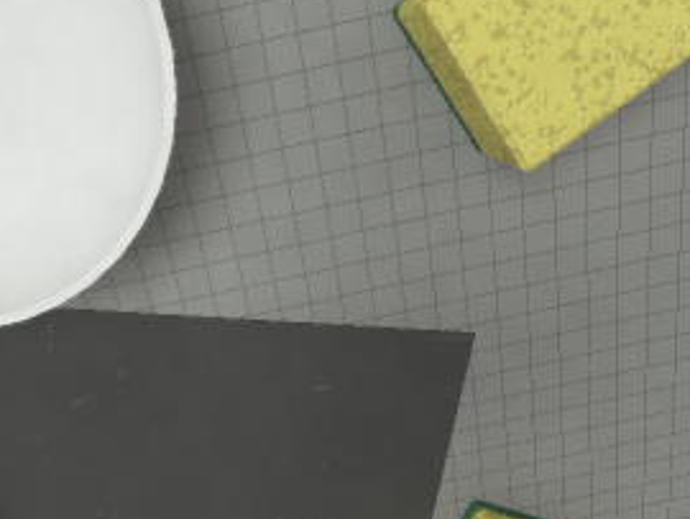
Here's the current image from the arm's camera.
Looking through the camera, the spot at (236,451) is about 27.8 centimeters away.
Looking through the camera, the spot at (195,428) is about 27.1 centimeters away.
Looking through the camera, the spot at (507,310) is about 28.4 centimeters away.
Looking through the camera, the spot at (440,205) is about 26.5 centimeters away.
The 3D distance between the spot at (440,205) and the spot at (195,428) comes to 13.3 centimeters.
